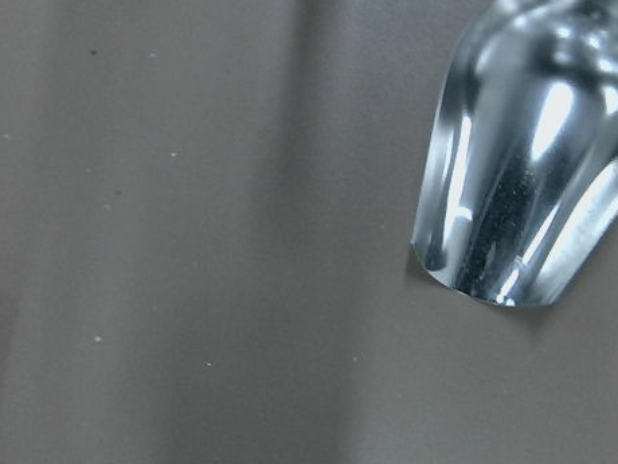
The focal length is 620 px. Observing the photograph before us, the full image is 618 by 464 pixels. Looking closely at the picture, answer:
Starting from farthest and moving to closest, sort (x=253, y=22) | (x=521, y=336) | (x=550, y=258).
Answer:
(x=253, y=22), (x=521, y=336), (x=550, y=258)

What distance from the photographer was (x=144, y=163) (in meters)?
0.314

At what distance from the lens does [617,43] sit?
25.7 cm

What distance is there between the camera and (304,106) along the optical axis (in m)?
0.306

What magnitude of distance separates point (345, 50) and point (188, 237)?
12.1 centimetres

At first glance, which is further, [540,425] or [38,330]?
[38,330]

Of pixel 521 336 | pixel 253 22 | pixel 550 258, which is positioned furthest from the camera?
pixel 253 22

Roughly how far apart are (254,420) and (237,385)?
18 millimetres

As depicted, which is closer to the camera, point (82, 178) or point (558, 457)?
point (558, 457)

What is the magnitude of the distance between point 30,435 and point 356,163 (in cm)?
20.4

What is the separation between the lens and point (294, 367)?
11.87 inches

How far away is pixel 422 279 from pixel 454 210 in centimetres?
3.9

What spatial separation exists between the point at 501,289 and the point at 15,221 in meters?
0.239

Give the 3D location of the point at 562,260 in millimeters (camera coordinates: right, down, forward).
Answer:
(111, 13, 267)

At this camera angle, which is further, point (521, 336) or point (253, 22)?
point (253, 22)

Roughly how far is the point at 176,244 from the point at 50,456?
0.117 meters

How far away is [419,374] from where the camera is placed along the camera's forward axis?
29.5cm

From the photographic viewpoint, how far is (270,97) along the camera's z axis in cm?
30.8

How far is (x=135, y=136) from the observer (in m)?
0.315

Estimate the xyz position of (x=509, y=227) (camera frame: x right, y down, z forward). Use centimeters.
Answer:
(9.0, -0.2, 27.4)

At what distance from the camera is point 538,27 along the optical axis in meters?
0.264

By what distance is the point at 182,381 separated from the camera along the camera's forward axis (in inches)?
12.10

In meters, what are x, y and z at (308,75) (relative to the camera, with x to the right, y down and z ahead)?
(0.000, -0.078, 0.306)
